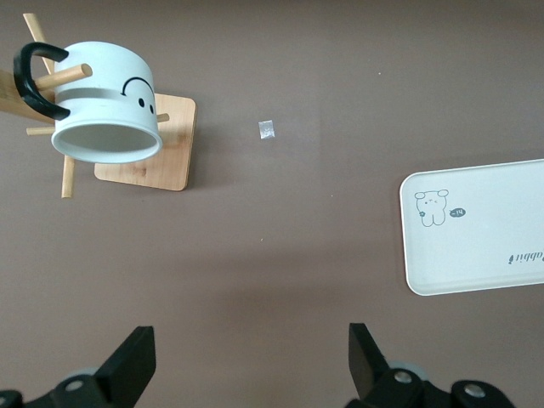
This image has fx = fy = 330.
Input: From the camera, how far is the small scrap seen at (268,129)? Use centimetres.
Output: approximately 56.7 centimetres
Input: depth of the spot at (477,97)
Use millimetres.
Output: approximately 560 millimetres
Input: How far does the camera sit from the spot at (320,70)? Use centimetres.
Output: approximately 55.9 centimetres
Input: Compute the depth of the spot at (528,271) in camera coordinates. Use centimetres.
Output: approximately 57.9 centimetres
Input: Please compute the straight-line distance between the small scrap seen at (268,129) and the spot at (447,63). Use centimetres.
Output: approximately 32.6 centimetres
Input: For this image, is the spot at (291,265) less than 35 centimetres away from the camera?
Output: no
